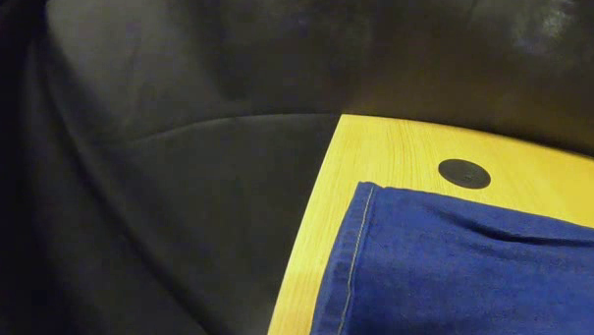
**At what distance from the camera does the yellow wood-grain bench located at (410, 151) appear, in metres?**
Approximately 0.322 m.

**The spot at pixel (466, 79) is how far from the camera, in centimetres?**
It's roughly 33.2 cm from the lens.

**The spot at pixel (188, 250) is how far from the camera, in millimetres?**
I'd estimate 485 mm.

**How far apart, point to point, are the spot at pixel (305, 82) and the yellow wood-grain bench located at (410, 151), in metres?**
Approximately 0.163 m.

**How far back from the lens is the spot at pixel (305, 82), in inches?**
Estimated at 15.1 in.

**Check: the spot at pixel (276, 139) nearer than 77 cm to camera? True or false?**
True

